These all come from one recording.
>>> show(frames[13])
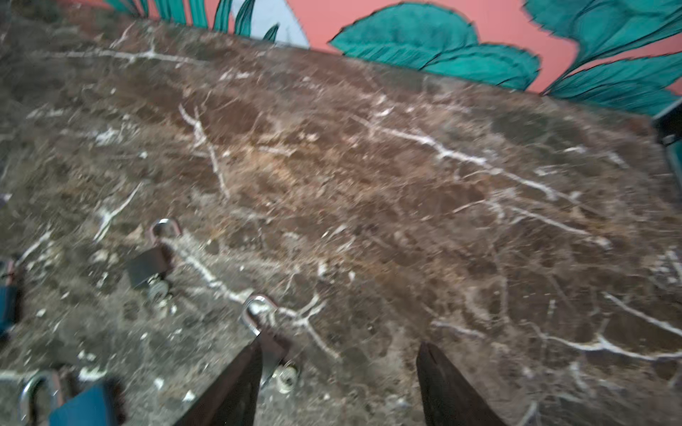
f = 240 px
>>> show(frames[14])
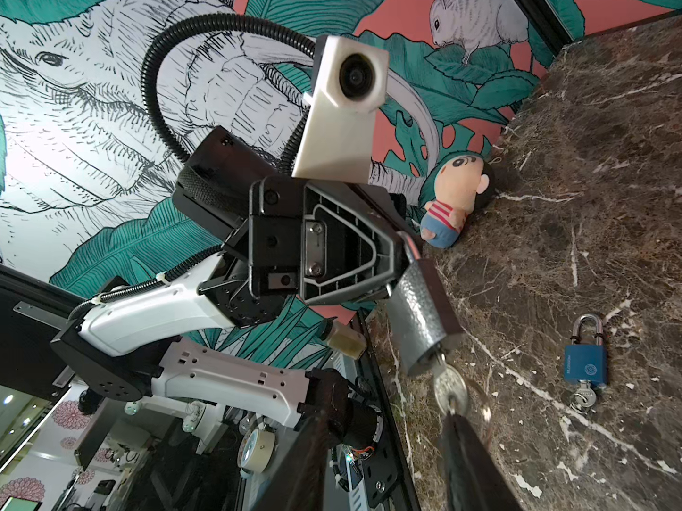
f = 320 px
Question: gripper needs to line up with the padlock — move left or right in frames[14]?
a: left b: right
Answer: b

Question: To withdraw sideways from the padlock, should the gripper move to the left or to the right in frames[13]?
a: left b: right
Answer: b

